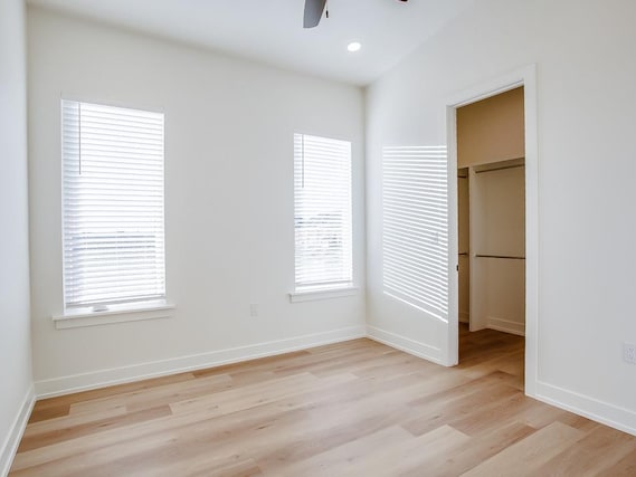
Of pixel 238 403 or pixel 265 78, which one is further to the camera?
pixel 265 78

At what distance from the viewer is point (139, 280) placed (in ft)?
10.4

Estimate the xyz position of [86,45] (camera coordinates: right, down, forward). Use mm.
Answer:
(-1845, -1541, 2940)

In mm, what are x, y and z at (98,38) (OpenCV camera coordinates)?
(-1772, -1617, 2984)

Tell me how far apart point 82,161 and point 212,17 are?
5.17 feet

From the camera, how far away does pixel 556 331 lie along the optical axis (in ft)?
8.89

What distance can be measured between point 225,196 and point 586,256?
292cm

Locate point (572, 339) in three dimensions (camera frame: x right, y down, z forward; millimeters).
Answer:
(1770, 699, 2622)

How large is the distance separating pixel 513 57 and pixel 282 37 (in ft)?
6.41

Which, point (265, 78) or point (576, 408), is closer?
point (576, 408)

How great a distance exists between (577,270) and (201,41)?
354 centimetres

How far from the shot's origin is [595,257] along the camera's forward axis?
250 centimetres

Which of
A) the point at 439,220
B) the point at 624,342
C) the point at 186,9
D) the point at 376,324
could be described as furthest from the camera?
the point at 376,324

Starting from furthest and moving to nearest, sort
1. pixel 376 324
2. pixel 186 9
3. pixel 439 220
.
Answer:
pixel 376 324 > pixel 439 220 > pixel 186 9

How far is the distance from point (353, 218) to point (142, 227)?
2.30 metres

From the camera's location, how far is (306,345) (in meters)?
4.05

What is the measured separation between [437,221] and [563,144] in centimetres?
121

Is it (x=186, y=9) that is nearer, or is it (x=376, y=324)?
(x=186, y=9)

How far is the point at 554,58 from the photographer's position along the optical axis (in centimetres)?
268

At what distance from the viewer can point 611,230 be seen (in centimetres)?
242

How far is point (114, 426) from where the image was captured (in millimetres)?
2404

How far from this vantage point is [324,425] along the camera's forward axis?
2.42 meters

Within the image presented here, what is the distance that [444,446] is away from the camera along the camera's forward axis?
7.10 ft
